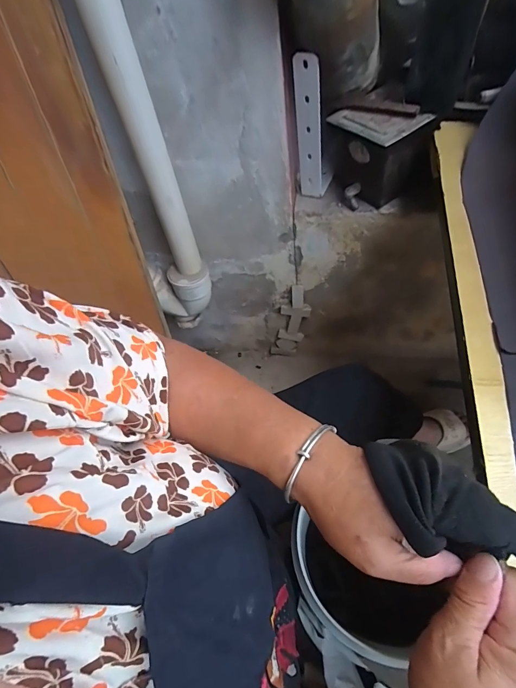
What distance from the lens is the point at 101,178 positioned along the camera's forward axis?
0.59m

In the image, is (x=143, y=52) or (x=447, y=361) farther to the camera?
(x=447, y=361)

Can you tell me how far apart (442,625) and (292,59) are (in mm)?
662

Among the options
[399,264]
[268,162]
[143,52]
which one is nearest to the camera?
[143,52]

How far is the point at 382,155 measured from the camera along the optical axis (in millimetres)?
607

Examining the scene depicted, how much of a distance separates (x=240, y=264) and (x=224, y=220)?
0.319 ft

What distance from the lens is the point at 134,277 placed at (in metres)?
0.69

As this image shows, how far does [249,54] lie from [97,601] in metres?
0.61

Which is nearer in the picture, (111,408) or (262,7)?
(111,408)

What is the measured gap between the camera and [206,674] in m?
0.17

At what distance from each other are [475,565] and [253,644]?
0.471ft

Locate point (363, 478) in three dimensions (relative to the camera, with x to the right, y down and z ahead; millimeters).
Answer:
(65, 83, 199)

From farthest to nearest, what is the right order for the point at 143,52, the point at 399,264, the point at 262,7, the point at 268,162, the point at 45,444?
the point at 399,264 → the point at 268,162 → the point at 143,52 → the point at 262,7 → the point at 45,444

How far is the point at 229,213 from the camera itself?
0.73 meters

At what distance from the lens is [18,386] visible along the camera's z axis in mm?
167

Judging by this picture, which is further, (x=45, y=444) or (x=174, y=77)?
(x=174, y=77)

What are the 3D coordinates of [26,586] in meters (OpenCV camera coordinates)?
(-0.088, 0.095, 0.131)

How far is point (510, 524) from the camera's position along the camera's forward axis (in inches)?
6.53

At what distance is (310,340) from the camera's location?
3.146ft

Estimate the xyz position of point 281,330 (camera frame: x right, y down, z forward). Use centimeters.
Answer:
(6.8, -1.4, 94.3)

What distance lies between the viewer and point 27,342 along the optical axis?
17.8cm

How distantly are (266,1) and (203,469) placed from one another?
20.84 inches

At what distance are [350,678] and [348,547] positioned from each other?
1.703ft
